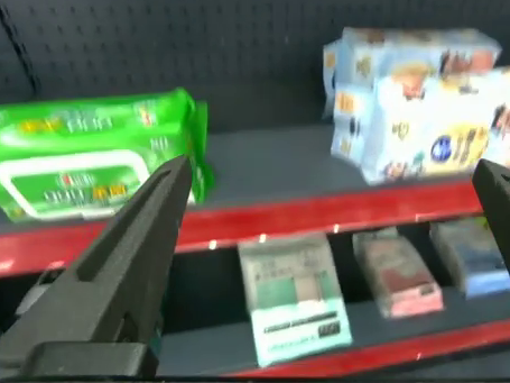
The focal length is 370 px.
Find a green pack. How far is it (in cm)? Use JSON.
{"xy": [79, 164], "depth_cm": 30.4}
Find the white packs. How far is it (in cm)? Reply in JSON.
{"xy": [443, 119], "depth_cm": 38.3}
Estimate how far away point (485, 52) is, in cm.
49.0
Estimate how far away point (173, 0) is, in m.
0.50
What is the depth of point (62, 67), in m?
0.52
